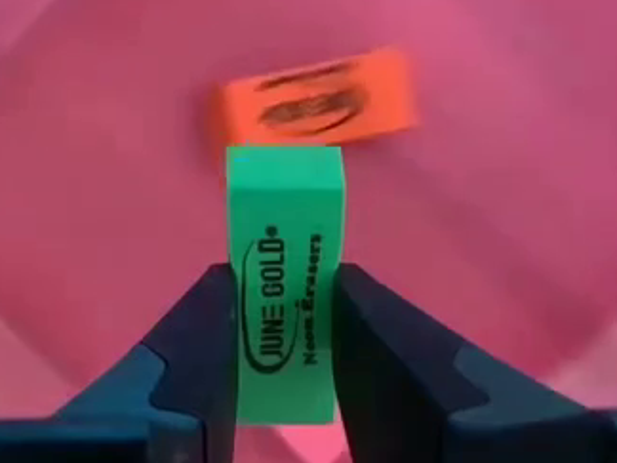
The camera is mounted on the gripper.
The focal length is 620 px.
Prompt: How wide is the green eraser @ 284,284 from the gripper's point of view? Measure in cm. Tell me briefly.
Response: The breadth of the green eraser @ 284,284 is about 1.5 cm.

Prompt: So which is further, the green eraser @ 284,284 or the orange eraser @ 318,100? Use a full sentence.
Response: Comparing the green eraser @ 284,284 with the orange eraser @ 318,100, the object at greater depth is the orange eraser.

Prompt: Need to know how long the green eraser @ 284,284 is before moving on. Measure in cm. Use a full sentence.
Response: From one end to the other, the green eraser @ 284,284 is roughly 4.7 cm.

